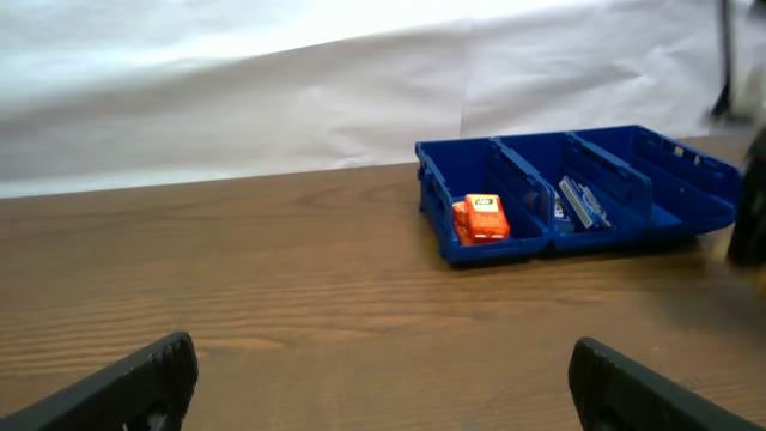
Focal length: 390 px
Operator: Looking at the image, is the orange candy situated on the gripper's left or right?
Robot: Right
Operator: Looking at the image, is the tray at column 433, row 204 situated on the gripper's left or right?
Robot: Right
Operator: What is the projected distance from the fingertips to the orange candy along the approach direction? Give it in centimeters.
Robot: 28.2 cm
